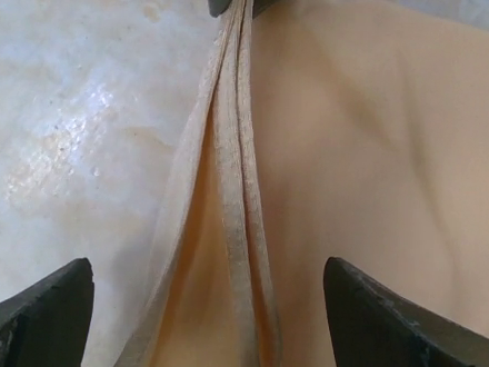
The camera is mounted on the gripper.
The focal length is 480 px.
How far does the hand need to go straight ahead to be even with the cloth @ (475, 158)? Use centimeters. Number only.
3.4

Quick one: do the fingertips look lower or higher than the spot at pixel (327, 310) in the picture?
higher

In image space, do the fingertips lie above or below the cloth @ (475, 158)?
below

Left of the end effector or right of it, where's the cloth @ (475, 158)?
right

